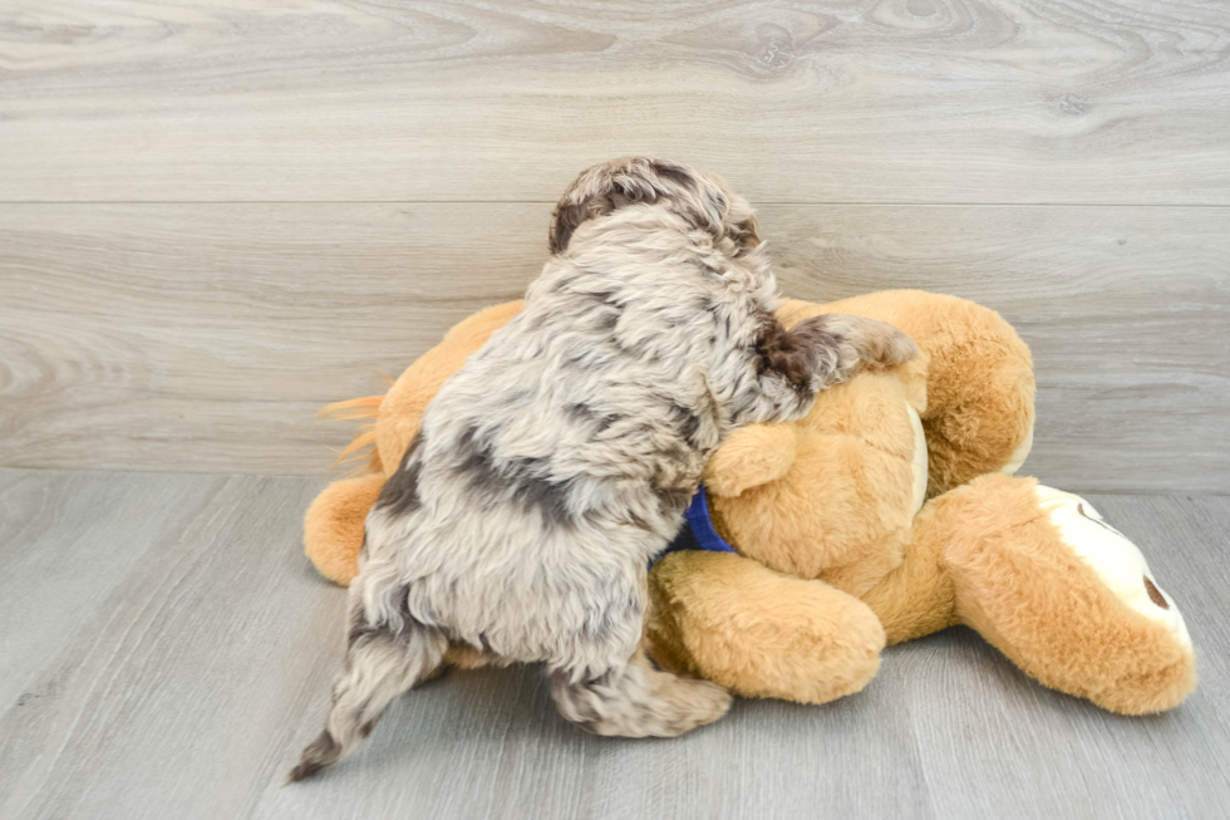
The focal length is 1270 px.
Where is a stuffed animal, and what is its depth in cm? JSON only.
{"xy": [857, 530], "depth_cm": 73.0}
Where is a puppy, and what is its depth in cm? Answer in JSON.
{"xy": [581, 458], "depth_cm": 68.5}
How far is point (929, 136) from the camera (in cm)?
85.1
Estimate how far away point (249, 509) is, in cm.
98.9
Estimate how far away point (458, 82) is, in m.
0.86
